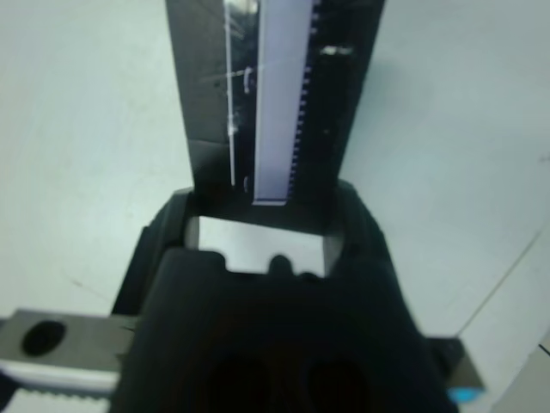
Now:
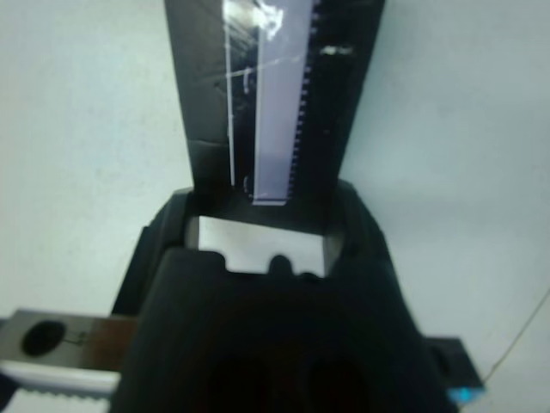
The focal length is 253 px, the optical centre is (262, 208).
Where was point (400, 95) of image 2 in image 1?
[401, 76]
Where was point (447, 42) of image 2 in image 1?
[445, 38]
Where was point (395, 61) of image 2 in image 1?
[400, 47]
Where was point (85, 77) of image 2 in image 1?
[143, 22]
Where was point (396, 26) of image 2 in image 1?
[404, 18]
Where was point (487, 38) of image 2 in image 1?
[480, 40]
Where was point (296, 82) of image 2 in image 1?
moved
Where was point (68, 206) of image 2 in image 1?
[106, 129]
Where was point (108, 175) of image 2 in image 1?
[145, 107]
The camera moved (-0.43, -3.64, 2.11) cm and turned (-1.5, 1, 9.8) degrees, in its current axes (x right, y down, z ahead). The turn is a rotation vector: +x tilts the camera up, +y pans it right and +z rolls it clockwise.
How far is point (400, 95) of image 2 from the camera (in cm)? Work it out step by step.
Same point in image 1: (401, 76)
Lens distortion: small
Without the rotation = (401, 76) rotated by (1.5, -1, -9.8) degrees = (372, 47)
Disparity in y = 47 − 95 = -48 px
Pixels from centre = 47 − 208 = -161 px
Depth = (focal length × move down − pixels from centre × move ahead) / disparity = (253 × (-3.64) − (-161) × 2.11) / (-48) = (-920.92 − (-339.71)) / (-48) = -581.21 / (-48) = 12.1 cm
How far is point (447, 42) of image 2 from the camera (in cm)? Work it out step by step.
Same point in image 1: (445, 38)
Lens distortion: small
Without the rotation = (445, 38) rotated by (1.5, -1, -9.8) degrees = (410, 1)
Disparity in y = 1 − 42 = -41 px
Pixels from centre = 1 − 208 = -207 px
Depth = (focal length × move down − pixels from centre × move ahead) / disparity = (253 × (-3.64) − (-207) × 2.11) / (-41) = (-920.92 − (-436.77)) / (-41) = -484.15 / (-41) = 11.8 cm
